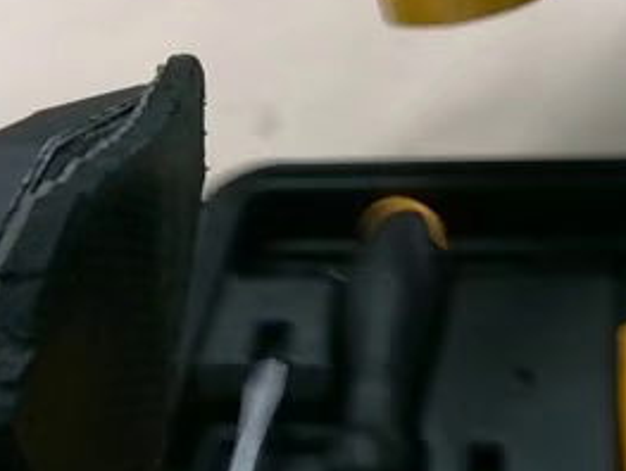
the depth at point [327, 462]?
20.9 centimetres.
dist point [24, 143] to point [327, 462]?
14.6 centimetres.
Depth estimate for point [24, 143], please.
7.6 centimetres.
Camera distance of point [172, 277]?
8.8 centimetres.
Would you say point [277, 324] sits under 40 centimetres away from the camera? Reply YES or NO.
YES.
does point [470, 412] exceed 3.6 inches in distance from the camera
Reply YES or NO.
YES.
